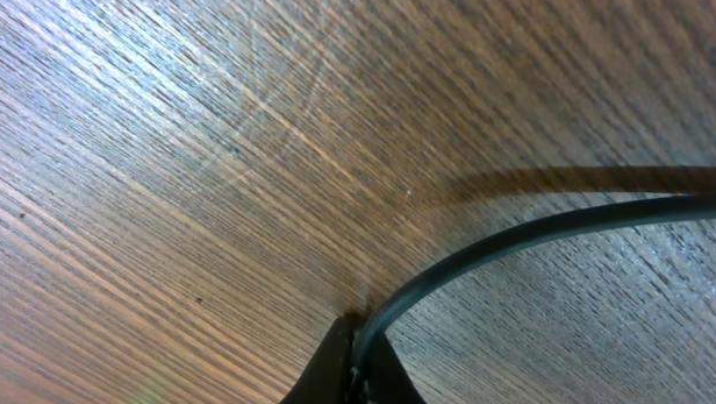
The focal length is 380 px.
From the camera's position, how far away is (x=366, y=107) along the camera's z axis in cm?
6.4

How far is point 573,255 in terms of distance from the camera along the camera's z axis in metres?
0.07

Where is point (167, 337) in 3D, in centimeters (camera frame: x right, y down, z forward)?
(-5.9, 4.2, 11.7)

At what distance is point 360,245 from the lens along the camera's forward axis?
82 mm

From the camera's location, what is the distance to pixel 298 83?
6.4 cm

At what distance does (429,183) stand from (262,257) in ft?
0.14

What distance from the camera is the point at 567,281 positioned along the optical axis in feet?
0.25

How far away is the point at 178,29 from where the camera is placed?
6.2 centimetres

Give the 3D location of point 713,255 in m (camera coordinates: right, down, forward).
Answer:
(0.065, 0.010, 0.068)

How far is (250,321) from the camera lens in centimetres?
10.5

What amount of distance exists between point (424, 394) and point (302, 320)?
1.72 inches

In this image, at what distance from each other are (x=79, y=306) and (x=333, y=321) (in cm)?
8.2

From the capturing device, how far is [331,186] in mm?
74

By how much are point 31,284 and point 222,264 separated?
6.9 cm

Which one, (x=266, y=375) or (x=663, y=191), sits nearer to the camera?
(x=663, y=191)

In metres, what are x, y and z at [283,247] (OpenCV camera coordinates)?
(-0.017, 0.010, 0.086)

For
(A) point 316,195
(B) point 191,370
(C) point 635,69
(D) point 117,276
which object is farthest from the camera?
(B) point 191,370

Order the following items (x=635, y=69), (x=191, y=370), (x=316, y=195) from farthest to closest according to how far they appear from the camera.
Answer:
(x=191, y=370) > (x=316, y=195) > (x=635, y=69)

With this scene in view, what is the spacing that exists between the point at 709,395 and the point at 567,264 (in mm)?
56

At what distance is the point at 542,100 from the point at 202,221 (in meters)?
0.07

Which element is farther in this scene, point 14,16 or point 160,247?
point 160,247

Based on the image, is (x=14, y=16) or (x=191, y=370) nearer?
(x=14, y=16)

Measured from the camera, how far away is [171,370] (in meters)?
0.13
